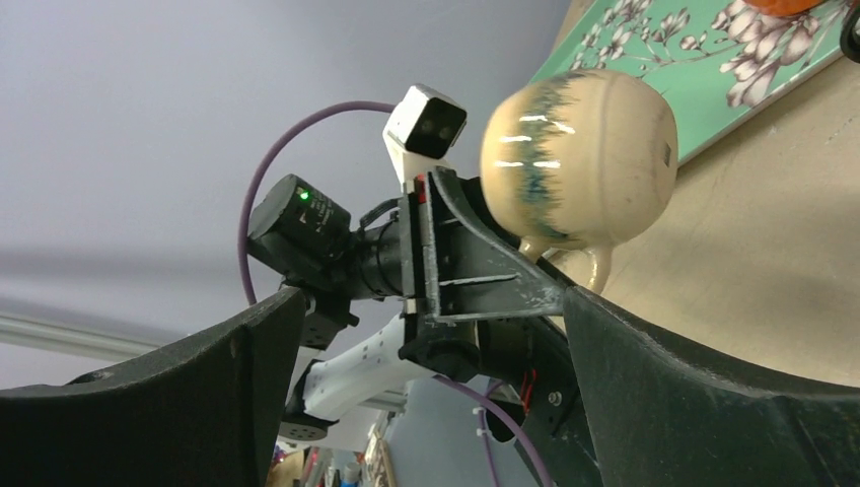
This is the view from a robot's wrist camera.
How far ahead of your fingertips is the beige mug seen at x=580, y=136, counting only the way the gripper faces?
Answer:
0.085 m
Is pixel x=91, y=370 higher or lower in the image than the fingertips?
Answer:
Lower
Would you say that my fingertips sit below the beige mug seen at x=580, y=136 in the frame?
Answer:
Yes
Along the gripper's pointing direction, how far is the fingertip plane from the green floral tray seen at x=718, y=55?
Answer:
0.280 m
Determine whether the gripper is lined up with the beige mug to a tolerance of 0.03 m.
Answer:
No
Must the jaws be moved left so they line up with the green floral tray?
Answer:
No
